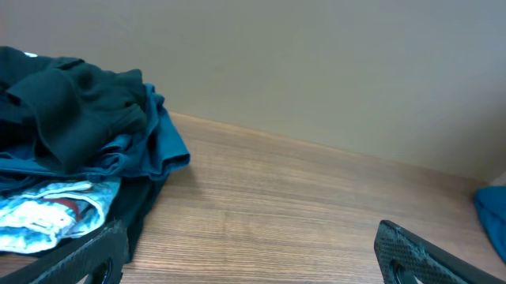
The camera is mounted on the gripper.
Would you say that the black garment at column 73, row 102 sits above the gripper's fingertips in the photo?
Yes.
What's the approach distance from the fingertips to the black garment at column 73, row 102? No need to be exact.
Ignoring sideways offset, the black garment at column 73, row 102 is ahead of the fingertips along the approach axis by 18 cm.
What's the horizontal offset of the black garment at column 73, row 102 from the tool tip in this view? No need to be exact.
Measured sideways from the fingers, the position of the black garment at column 73, row 102 is 19 cm to the left.
